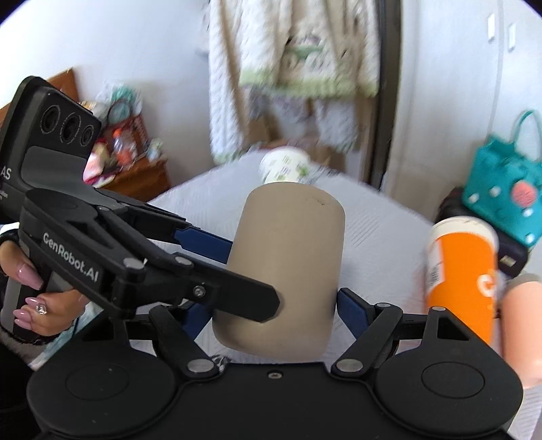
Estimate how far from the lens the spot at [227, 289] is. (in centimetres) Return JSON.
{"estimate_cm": 9.6}
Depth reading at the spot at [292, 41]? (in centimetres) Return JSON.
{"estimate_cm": 53.4}
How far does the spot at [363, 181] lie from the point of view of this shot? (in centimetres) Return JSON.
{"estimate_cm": 119.2}
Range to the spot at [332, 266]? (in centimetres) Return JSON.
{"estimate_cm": 13.3}
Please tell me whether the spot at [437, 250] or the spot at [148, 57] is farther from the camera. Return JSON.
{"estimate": "spot at [148, 57]"}
